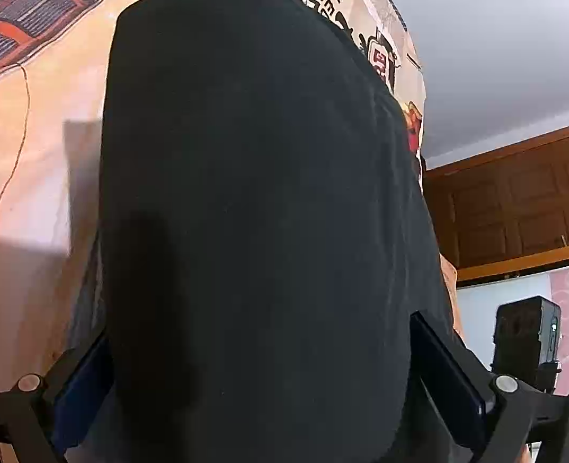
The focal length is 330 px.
Can you see the large black garment? Yes
Check which of the spot at <71, 155> and the spot at <451, 184> is farther from the camera. spot at <451, 184>
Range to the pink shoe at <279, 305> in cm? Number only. Pink shoe not visible
